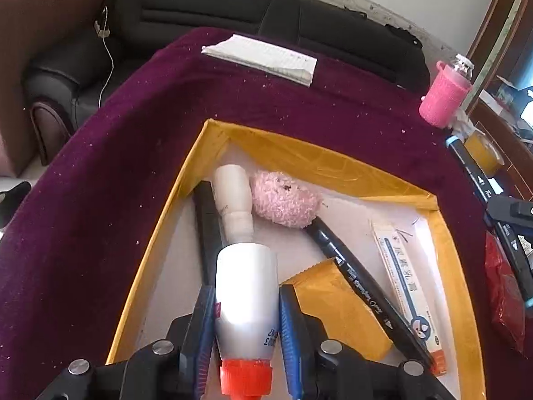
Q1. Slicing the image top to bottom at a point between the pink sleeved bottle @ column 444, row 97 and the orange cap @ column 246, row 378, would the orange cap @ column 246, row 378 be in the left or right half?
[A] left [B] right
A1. A

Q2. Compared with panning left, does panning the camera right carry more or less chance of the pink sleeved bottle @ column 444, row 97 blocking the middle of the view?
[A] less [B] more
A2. B

